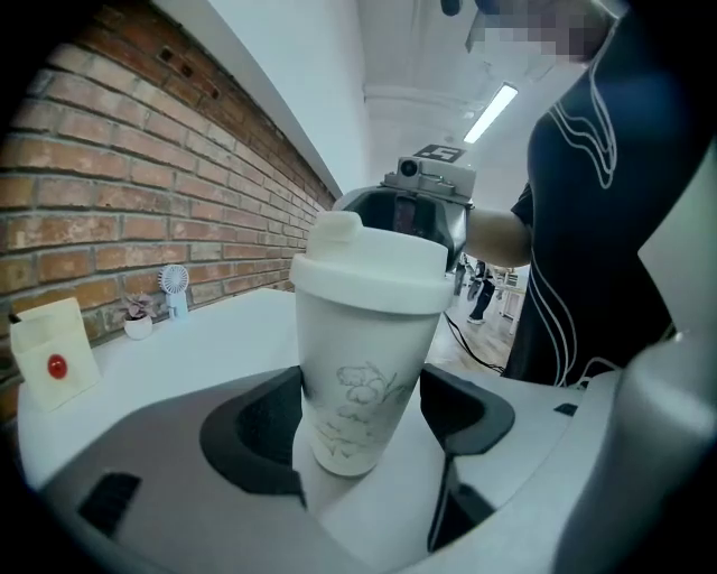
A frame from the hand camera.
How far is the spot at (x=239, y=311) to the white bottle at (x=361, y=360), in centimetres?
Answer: 49.5
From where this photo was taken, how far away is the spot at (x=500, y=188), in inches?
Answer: 102.6
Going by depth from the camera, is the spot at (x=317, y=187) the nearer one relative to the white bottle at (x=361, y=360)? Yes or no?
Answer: No
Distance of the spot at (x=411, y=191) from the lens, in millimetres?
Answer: 168
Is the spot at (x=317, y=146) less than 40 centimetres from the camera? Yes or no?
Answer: No
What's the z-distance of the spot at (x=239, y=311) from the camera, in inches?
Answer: 16.3
